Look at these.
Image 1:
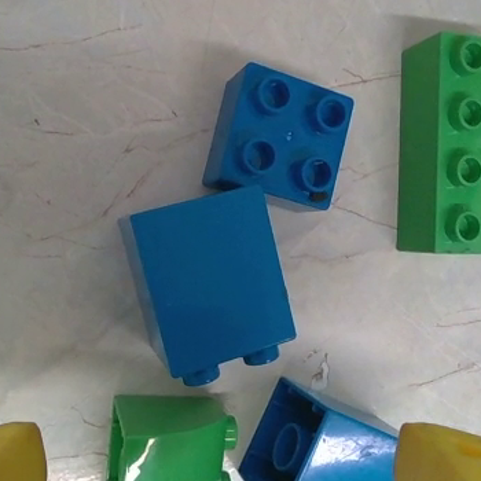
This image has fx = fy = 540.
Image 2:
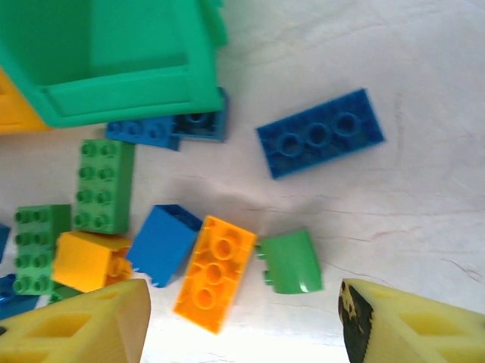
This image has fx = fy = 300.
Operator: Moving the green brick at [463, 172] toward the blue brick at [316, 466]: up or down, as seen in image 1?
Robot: down
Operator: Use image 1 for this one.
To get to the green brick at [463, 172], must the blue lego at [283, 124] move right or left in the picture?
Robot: right
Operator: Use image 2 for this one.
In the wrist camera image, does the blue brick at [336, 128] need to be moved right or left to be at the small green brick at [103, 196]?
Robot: left
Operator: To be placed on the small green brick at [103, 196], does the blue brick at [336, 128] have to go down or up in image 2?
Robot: down
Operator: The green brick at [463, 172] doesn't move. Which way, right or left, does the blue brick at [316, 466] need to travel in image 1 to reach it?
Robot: right
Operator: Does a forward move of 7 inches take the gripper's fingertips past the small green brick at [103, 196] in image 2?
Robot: yes
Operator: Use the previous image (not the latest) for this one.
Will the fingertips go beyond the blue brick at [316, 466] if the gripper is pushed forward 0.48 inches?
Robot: no
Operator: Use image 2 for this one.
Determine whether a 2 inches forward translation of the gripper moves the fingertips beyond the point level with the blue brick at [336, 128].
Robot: no
